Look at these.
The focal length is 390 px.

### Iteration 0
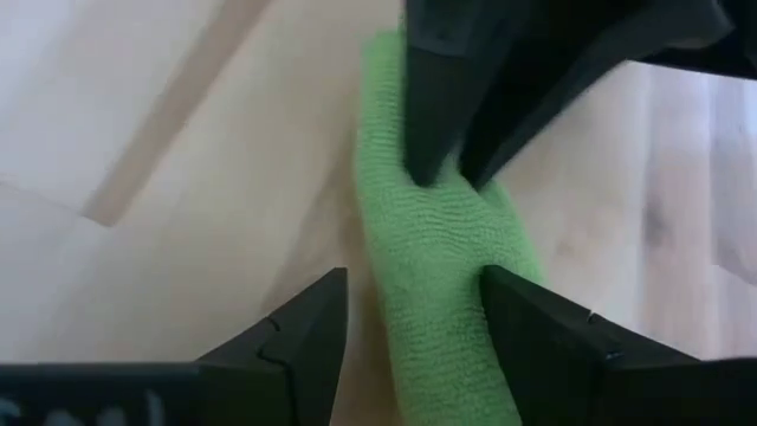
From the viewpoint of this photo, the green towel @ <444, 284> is 10.4 centimeters away.

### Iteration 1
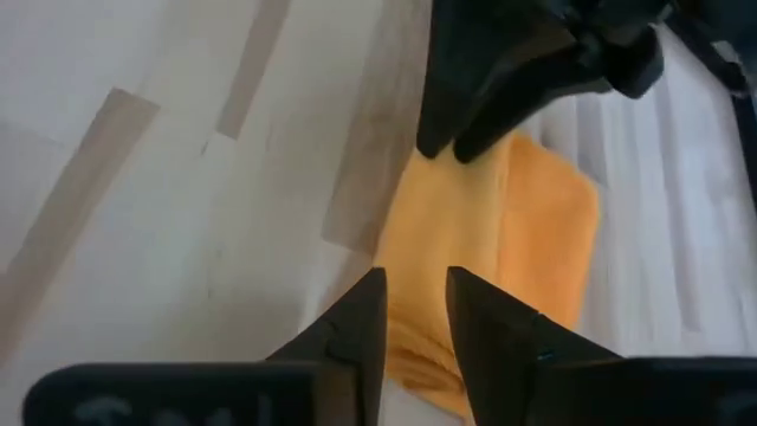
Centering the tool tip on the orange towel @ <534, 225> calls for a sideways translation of 8.2 centimeters to the right.
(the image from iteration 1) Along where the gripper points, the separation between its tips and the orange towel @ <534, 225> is 11.8 centimeters.
